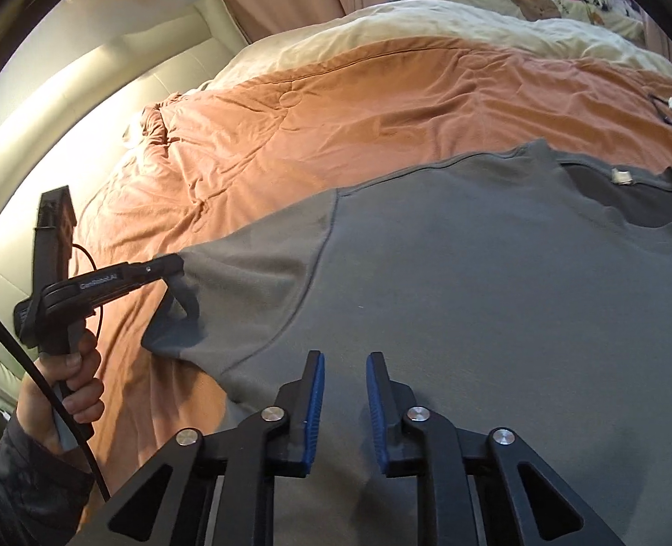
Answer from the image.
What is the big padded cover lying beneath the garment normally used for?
It is normally used to cover a bed and keep a sleeper warm.
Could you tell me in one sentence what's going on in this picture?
A shirt is spread out on a bed while a person's hand holds a black gripper device at its sleeve, with another pair of gripper jaws in the foreground.
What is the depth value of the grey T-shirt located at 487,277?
Roughly 16.1 centimetres.
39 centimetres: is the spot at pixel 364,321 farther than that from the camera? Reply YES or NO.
NO.
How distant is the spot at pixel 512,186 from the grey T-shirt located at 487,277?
Roughly 8.9 centimetres.
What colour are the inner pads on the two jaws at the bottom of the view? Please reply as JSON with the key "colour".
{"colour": "blue"}
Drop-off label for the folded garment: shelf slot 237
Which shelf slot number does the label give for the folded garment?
The label gives shelf slot 237.
